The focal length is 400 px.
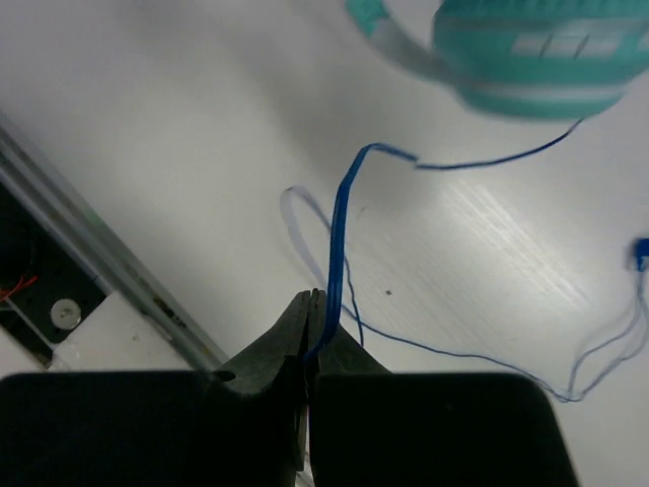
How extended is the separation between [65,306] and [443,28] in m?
0.409

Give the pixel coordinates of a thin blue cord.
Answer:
[337,233]

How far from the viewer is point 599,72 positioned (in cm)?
13.8

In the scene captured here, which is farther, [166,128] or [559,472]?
[166,128]

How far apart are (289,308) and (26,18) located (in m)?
0.458

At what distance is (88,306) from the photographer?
0.388 m

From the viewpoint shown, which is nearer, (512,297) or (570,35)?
(570,35)

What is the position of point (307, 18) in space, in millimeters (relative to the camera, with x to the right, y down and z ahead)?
(-17, -211, 370)

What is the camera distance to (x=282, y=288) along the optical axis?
37.7cm

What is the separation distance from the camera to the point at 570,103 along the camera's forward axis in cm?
14.5

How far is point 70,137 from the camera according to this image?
0.389 m

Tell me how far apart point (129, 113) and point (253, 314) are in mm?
227

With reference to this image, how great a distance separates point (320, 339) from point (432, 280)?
0.948 feet

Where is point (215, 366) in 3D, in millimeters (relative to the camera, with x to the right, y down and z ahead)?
(-107, 115, 384)

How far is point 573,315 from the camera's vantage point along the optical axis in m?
0.360

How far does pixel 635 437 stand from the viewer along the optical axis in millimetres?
358

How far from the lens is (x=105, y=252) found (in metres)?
0.389

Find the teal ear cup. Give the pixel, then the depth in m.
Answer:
[538, 56], 0.136 m
